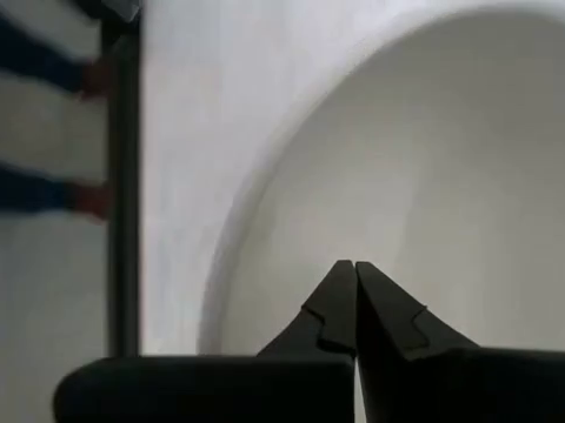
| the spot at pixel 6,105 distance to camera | 109.2 cm |
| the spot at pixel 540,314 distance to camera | 21.7 cm |
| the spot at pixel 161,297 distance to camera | 23.4 cm |
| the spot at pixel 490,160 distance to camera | 22.5 cm |
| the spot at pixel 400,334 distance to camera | 6.2 cm |
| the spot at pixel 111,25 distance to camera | 23.1 cm |
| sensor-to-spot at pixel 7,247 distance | 110.9 cm |
